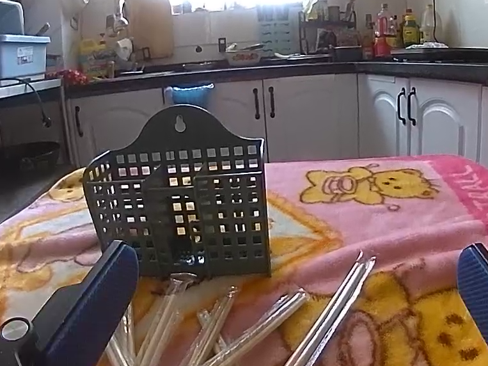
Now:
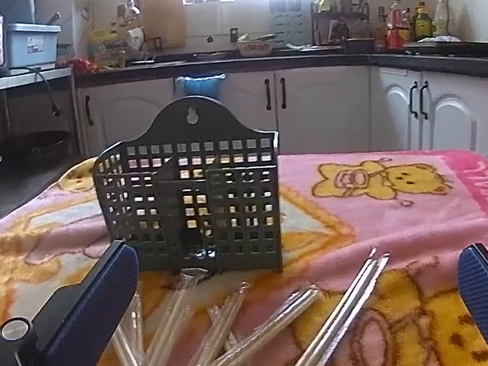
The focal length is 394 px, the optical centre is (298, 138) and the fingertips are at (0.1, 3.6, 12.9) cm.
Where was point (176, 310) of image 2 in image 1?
[166, 314]
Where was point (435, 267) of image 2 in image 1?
[422, 269]
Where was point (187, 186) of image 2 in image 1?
[176, 193]
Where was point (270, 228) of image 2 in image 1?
[258, 234]
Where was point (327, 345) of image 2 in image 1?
[315, 346]
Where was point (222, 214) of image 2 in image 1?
[211, 220]
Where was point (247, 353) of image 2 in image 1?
[237, 355]
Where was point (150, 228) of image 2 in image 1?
[140, 235]
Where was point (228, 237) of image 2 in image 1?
[216, 243]
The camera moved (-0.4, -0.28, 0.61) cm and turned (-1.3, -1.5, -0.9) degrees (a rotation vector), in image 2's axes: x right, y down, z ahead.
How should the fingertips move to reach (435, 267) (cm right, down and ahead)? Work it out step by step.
Same point in image 1: (422, 269)
Lens distortion: too large to triangulate
Depth ≈ 32.8 cm
Right of the camera ≈ 12.4 cm
Down from the camera ≈ 11.7 cm
From the fingertips = (right, down, depth) - fingertips = (12.4, 11.7, 32.8) - (0.1, 3.6, 12.9) = (12.3, 8.1, 19.9) cm
Would closing now pinch that exact spot? no
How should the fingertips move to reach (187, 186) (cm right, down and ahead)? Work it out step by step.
Same point in image 1: (176, 193)
Lens distortion: small
Without the rotation = (176, 193) rotated by (1.3, 1.5, 0.9) degrees = (187, 182)
Shift in y = 182 - 186 = -4 px, too small to triangulate
Depth ≈ 33.8 cm
Right of the camera ≈ -9.8 cm
Down from the camera ≈ 4.3 cm
From the fingertips = (right, down, depth) - fingertips = (-9.8, 4.3, 33.8) - (0.1, 3.6, 12.9) = (-9.9, 0.7, 20.9) cm
Would closing now pinch that exact spot? no
